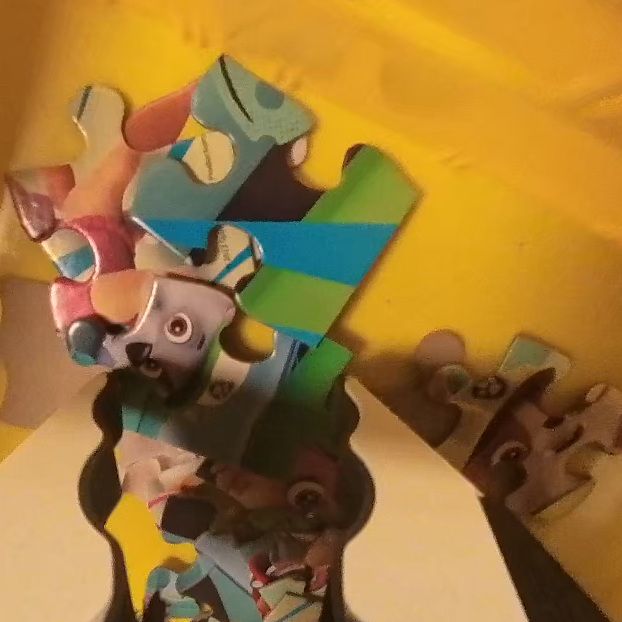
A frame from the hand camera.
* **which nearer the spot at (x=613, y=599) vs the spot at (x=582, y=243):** The spot at (x=582, y=243)
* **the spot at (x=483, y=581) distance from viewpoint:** 7.4 centimeters
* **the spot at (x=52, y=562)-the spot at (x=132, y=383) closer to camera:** The spot at (x=52, y=562)
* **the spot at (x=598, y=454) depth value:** 17.9 centimeters
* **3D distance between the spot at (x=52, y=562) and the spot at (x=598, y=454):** 17.2 centimeters
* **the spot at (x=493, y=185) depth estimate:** 15.6 centimeters
